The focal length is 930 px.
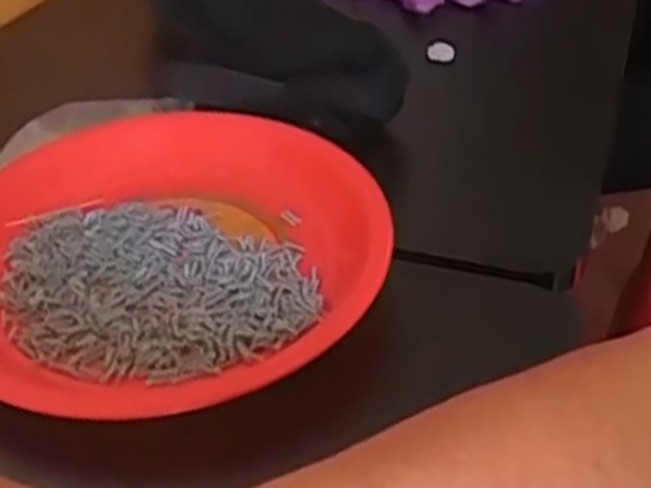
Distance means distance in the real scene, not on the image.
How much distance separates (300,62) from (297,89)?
2.0 cm

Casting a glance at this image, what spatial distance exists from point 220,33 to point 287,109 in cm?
6.8

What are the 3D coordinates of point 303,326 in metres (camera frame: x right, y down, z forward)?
(-0.010, 0.038, 0.426)

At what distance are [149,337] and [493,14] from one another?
50.3 centimetres

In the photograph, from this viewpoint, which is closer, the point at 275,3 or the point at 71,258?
the point at 71,258

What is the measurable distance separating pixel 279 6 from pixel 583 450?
0.373 meters

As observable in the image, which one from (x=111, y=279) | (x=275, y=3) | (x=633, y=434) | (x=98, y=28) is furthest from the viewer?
(x=98, y=28)

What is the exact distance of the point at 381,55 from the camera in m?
0.565

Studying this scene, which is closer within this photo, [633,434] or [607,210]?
[633,434]

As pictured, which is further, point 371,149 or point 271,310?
point 371,149

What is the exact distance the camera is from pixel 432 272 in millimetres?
485

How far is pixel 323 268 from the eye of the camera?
1.533ft

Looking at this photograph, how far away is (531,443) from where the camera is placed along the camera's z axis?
0.974 ft

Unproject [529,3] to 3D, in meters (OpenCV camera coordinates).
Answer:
(0.168, -0.197, 0.770)

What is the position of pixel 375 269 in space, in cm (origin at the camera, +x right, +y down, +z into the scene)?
(2.3, 1.2, 43.5)

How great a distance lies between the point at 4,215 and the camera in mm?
491

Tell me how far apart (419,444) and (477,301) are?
0.216 m

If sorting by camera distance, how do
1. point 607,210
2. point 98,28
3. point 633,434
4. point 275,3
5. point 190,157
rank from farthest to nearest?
point 607,210, point 98,28, point 275,3, point 190,157, point 633,434

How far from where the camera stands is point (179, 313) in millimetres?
439

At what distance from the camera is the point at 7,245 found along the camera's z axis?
0.485m

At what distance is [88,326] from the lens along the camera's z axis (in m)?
0.433

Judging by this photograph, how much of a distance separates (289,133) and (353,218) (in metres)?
0.076

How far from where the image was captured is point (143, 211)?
0.501m
